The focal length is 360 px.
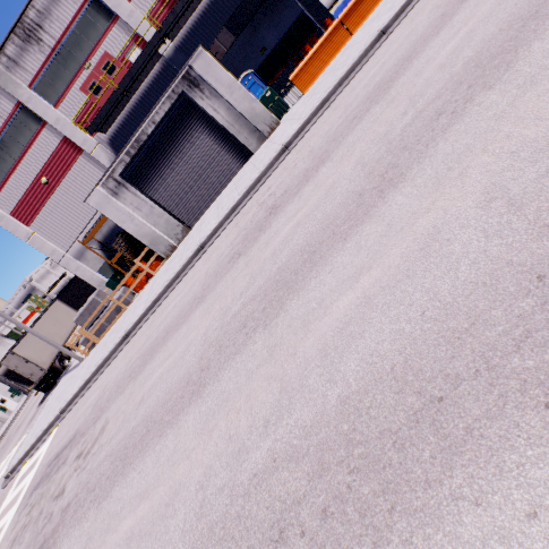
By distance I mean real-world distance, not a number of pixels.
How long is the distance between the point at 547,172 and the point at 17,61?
2776cm

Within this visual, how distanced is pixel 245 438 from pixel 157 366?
5535 millimetres

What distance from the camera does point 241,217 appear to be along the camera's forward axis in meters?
12.6

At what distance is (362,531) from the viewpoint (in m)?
3.04

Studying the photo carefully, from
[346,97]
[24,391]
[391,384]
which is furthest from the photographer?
[24,391]

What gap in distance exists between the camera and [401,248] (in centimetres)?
475

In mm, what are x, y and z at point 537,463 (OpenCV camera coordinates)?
(1610, 1154, 2472)

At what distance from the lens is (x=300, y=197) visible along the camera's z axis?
898 cm

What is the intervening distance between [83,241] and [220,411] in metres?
22.1

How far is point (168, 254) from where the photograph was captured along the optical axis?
60.4 ft

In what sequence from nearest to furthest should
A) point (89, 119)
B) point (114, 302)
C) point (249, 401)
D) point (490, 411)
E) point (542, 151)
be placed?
point (490, 411) < point (542, 151) < point (249, 401) < point (114, 302) < point (89, 119)

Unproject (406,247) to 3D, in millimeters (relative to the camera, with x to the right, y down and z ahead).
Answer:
(1641, -363, 4675)

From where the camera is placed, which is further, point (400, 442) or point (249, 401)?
point (249, 401)

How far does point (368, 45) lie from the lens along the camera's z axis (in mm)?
12304

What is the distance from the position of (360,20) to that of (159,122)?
10225 millimetres

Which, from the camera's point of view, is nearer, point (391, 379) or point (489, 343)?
point (489, 343)

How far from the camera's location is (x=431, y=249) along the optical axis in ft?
14.1

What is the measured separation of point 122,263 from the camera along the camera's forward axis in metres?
26.6

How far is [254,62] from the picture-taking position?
22776 millimetres

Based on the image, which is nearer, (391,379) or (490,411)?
(490,411)

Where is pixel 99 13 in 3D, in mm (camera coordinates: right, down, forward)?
(-10737, -16018, 20253)

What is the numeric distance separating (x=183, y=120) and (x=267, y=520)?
54.5ft

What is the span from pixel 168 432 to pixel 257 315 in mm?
2705
